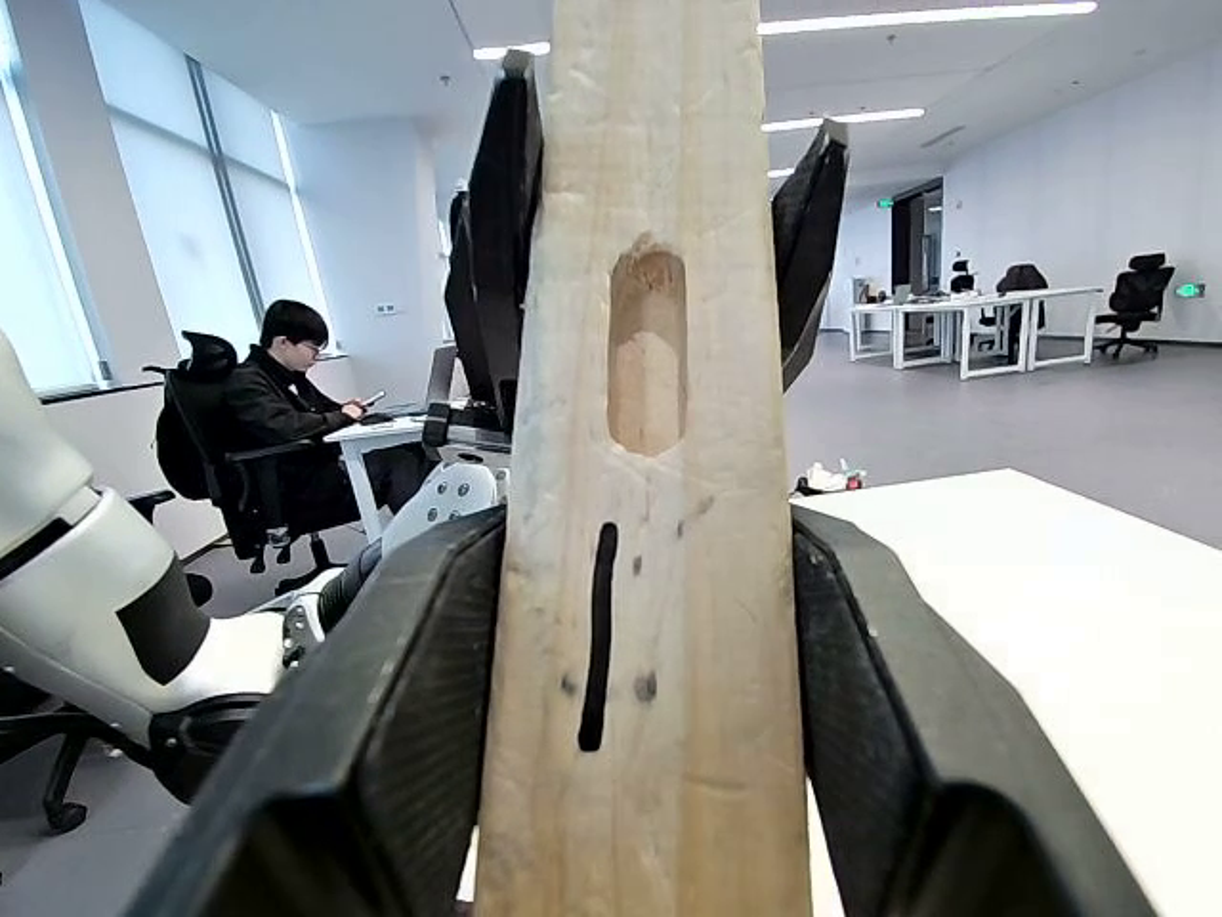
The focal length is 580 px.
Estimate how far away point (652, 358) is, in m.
0.09
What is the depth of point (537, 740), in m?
0.07
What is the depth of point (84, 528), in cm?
24.2
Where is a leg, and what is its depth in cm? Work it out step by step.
Position in the image: (646, 575)
Opposite edges: (512, 458), (785, 458)
Span in the image = 785 − 512 = 273 px
Actual span ≈ 4.0 cm
Depth = focal length × actual span ÷ span in the image = 580 × 4.0 ÷ 273 = 8.5 cm
